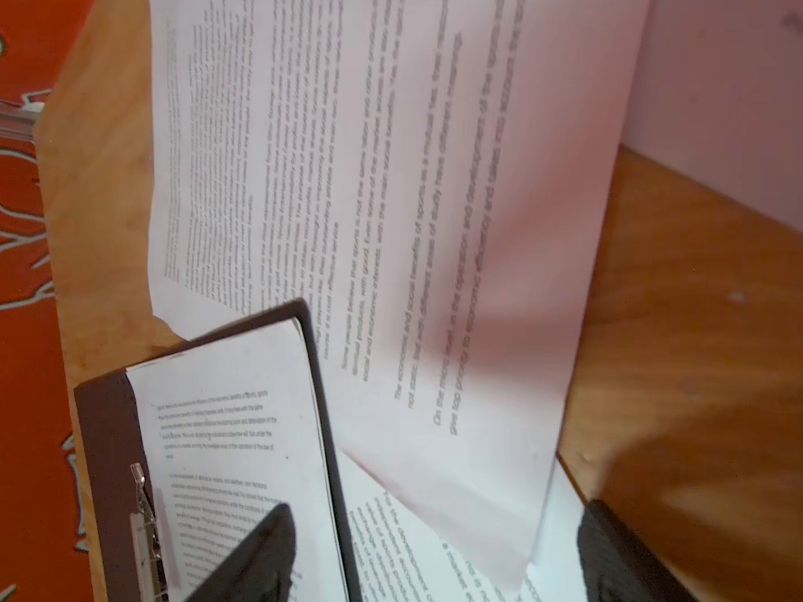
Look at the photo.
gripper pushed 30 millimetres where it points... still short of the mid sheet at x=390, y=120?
Yes.
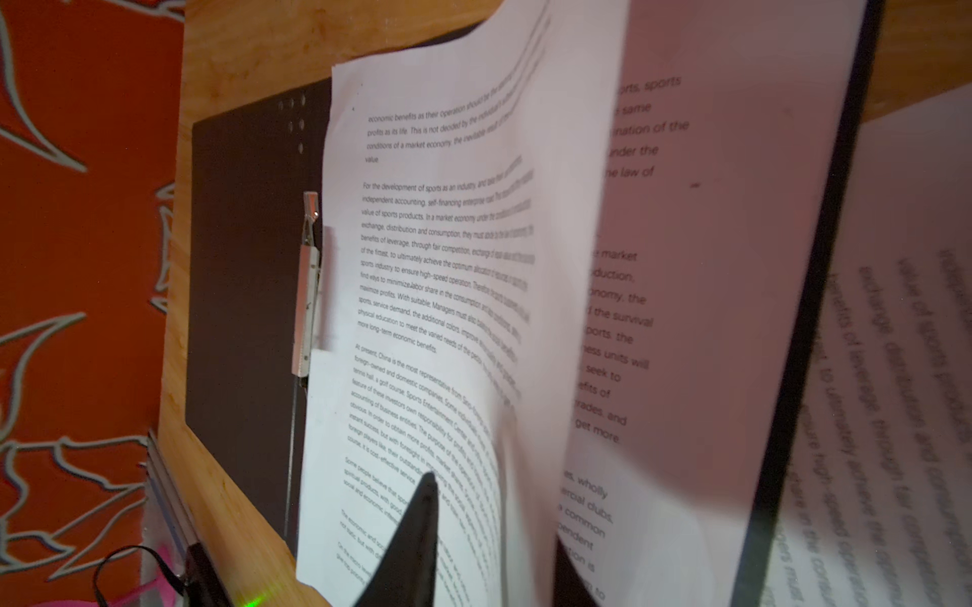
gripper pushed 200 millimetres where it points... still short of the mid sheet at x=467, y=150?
No.
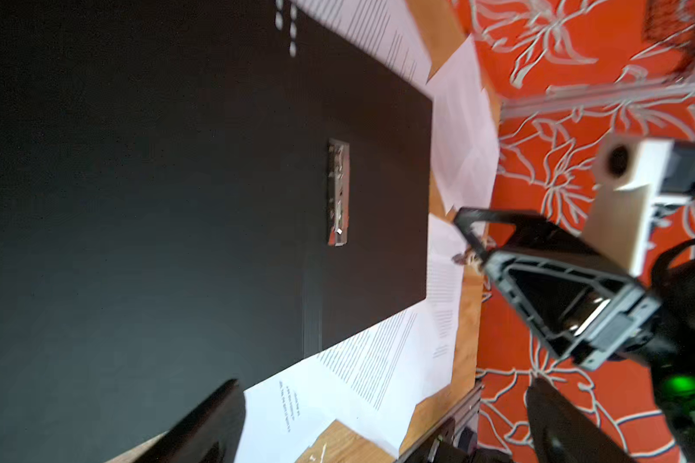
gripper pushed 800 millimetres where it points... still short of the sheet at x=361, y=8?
No.
